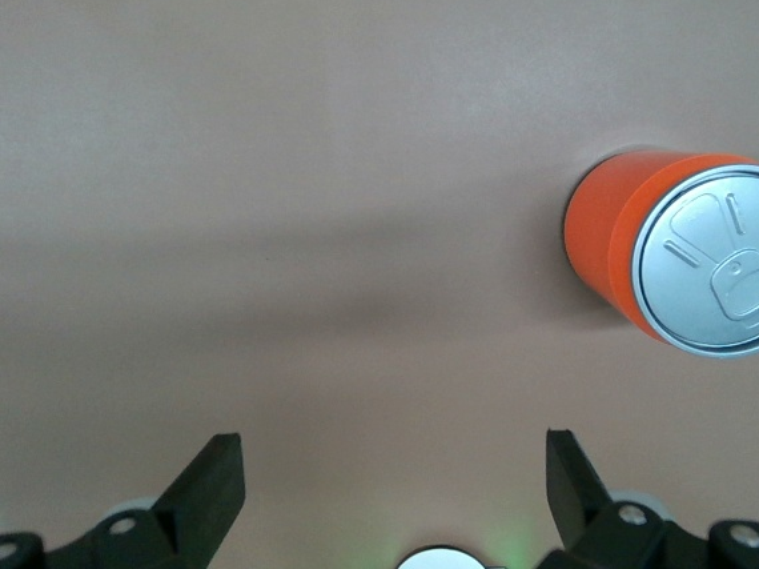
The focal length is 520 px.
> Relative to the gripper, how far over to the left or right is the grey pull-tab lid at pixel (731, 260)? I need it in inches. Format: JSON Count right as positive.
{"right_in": 10.4}
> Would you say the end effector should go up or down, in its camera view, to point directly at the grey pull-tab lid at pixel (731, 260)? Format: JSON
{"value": "up"}
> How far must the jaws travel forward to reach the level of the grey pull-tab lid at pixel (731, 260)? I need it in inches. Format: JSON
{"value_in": 10.3}
